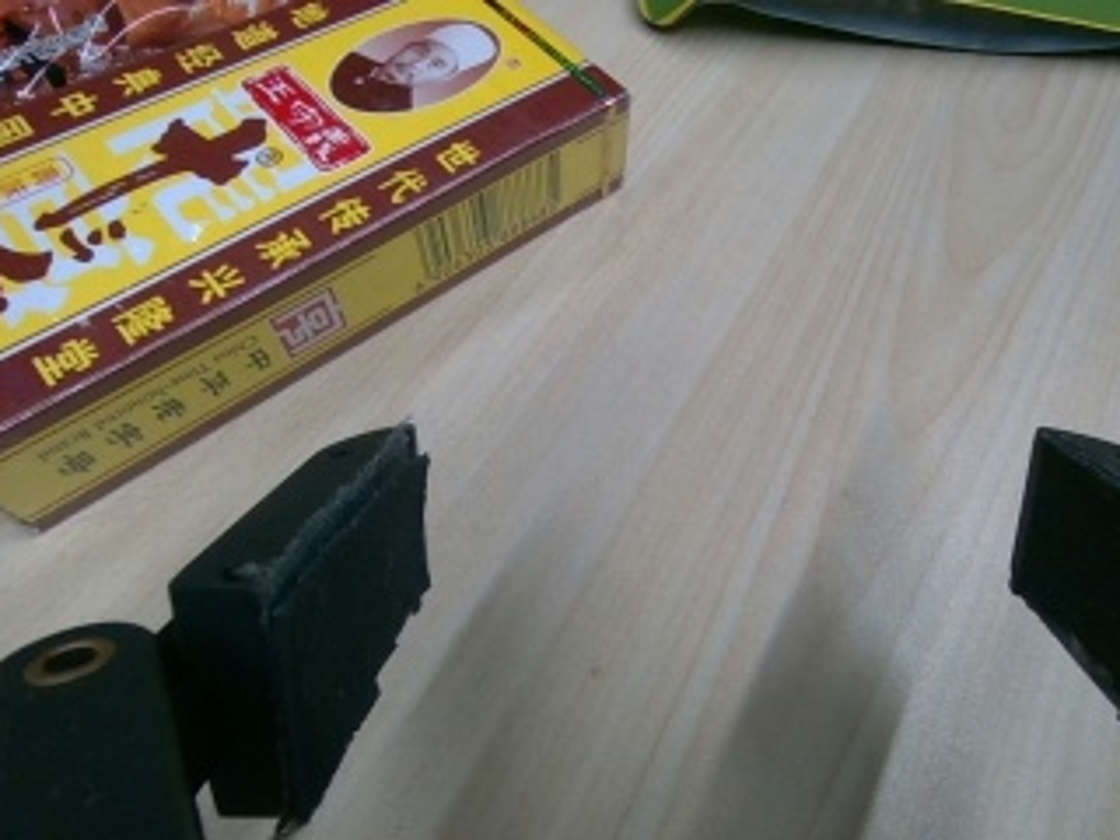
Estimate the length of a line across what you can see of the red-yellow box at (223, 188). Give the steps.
Real size ≈ 6.2 cm
Edges: (147, 59), (324, 357)
Size in pixels = √((324 - 147)² + (357 - 59)²) = 347 px
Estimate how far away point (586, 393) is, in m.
0.138
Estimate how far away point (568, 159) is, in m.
0.143
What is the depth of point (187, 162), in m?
0.123
